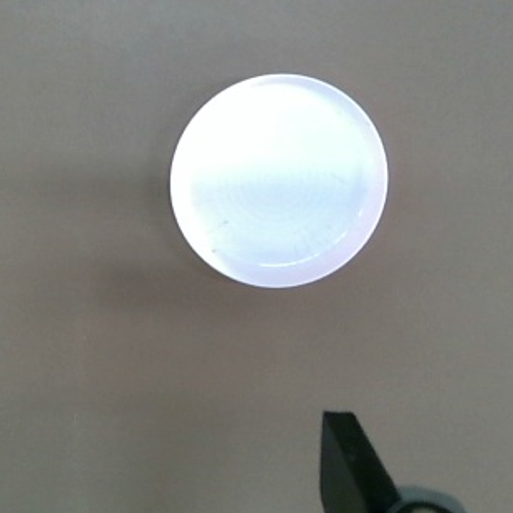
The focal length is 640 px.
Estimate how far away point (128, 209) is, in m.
0.57
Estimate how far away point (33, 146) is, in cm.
55.7
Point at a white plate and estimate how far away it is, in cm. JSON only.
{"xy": [278, 172], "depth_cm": 55.6}
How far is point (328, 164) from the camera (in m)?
0.55
